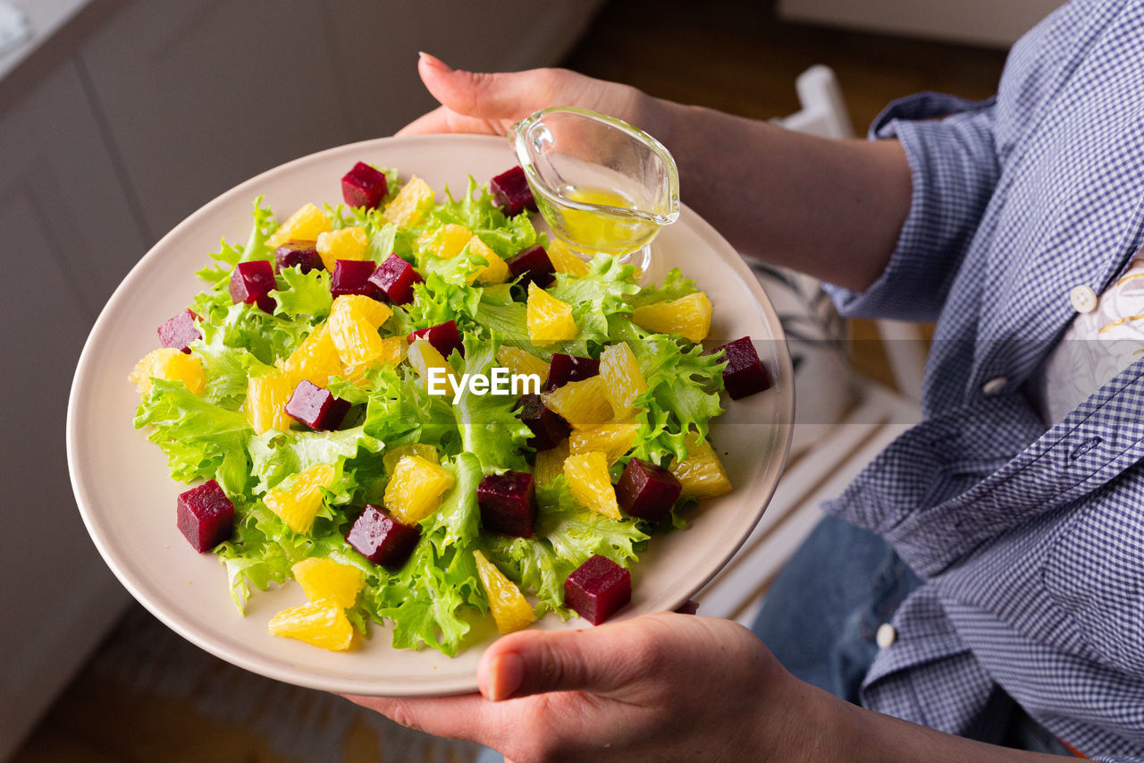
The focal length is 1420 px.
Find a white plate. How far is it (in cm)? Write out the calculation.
Position in the image: (199, 582)
Opposite edges: (68, 456), (788, 399)
Apparent size = √((788 - 68)² + (456 - 399)²) = 722 px
Real size ≈ 27.4 cm
Distance = focal length × real size / apparent size = 1420 × 27.4 / 722 = 53.9 cm
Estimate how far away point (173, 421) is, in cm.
53.2
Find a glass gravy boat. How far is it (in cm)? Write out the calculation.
Position in the image: (597, 182)
Opposite edges: (522, 119), (658, 232)
Apparent size = √((658 - 522)² + (232 - 119)²) = 177 px
Real size ≈ 7.5 cm
Distance = focal length × real size / apparent size = 1420 × 7.5 / 177 = 60.2 cm
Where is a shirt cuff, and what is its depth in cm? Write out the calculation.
Position in the image: (932, 203)
Opposite edges: (898, 317), (960, 100)
Apparent size = √((960 - 898)² + (317 - 100)²) = 226 px
Real size ≈ 11.0 cm
Distance = focal length × real size / apparent size = 1420 × 11.0 / 226 = 69.1 cm
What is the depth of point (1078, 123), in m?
0.596
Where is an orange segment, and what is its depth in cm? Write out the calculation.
Position in the image: (315, 625)
Opposite edges: (270, 619), (352, 631)
Apparent size = √((352 - 270)² + (631 - 619)²) = 83 px
Real size ≈ 2.9 cm
Distance = focal length × real size / apparent size = 1420 × 2.9 / 83 = 49.6 cm
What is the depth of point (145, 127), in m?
0.879
